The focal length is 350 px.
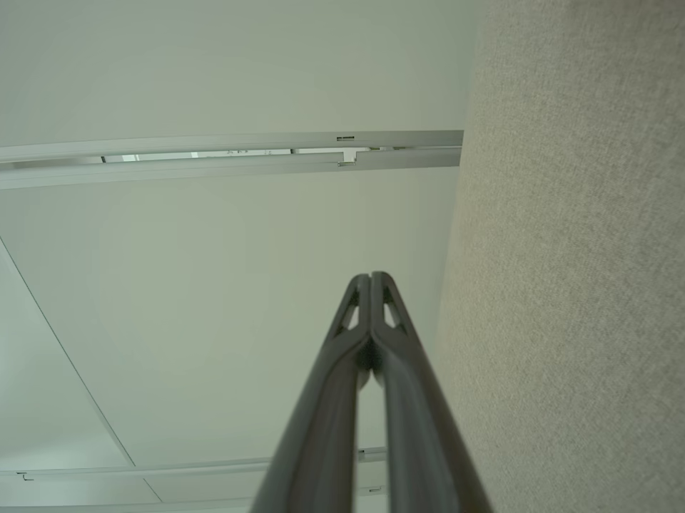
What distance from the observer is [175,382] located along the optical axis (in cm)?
93.6

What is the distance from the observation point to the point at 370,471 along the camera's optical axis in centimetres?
107.5

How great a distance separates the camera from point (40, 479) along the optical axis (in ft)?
3.739

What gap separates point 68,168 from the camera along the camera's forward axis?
68.6 centimetres

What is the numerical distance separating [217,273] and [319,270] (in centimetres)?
22.4

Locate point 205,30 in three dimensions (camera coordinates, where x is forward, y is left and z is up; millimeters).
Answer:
(591, 229, 379)

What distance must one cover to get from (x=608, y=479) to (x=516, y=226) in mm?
149

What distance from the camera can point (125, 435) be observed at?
103.7cm

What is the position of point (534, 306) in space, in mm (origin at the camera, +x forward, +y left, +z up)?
(213, -120, -31)

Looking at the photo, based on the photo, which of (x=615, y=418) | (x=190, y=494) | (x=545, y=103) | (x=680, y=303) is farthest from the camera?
(x=190, y=494)

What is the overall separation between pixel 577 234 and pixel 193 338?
0.872 meters

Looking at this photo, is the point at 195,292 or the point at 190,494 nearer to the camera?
the point at 195,292

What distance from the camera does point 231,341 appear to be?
2.874 ft

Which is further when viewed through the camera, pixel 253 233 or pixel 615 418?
pixel 253 233

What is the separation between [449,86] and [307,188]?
0.319 metres

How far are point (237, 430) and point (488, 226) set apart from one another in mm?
1002

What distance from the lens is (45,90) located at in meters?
0.651

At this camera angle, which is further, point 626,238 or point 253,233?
point 253,233

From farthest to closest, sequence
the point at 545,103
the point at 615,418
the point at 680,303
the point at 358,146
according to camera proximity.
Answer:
1. the point at 358,146
2. the point at 545,103
3. the point at 615,418
4. the point at 680,303

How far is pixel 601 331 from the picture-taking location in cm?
15.8

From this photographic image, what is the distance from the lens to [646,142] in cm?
13.0

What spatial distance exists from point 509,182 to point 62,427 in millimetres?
1315

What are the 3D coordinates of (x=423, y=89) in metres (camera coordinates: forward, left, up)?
(0.614, -0.144, 0.296)
